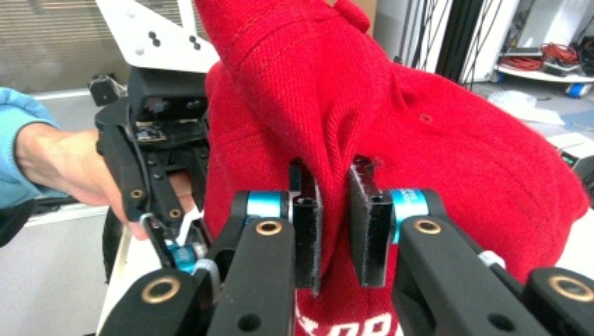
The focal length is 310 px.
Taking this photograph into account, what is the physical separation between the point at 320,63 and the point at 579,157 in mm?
1790

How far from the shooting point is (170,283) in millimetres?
55

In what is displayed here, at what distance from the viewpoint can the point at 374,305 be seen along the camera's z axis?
9.5cm

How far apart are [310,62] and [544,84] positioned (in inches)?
125.43

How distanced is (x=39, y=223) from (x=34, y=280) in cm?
33.8

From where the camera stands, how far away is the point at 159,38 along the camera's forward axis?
0.181 meters

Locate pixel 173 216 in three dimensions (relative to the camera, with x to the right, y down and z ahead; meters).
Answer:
(-0.067, 0.026, 0.164)

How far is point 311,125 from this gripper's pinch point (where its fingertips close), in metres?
0.025

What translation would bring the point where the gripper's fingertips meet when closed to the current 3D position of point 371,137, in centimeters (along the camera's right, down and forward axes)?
(2.2, -1.9, 1.3)

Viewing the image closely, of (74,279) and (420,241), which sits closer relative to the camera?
(420,241)

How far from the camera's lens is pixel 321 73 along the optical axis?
11.3 centimetres

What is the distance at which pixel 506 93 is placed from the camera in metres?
2.354

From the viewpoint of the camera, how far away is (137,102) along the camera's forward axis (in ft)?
0.611

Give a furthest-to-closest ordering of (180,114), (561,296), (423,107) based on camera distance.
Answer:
(180,114)
(423,107)
(561,296)

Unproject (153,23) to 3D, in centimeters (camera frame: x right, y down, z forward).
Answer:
(-8.5, -8.6, 17.9)

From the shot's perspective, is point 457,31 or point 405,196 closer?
point 405,196

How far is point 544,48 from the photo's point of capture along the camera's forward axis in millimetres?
2378

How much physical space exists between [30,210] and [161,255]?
1.306 ft

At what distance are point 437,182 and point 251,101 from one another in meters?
0.076

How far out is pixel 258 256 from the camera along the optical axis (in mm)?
62

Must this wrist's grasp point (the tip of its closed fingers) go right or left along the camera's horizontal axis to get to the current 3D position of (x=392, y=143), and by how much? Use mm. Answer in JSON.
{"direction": "right", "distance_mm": 32}

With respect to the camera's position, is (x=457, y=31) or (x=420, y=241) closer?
(x=420, y=241)

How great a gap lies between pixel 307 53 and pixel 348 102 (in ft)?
0.074

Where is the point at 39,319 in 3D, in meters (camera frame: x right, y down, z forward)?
(-0.851, 0.505, 1.003)

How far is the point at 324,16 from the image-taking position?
0.401 feet

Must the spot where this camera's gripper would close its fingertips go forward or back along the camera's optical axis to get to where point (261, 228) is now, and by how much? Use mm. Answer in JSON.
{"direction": "back", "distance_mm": 41}

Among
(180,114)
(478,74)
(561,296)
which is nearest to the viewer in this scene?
(561,296)
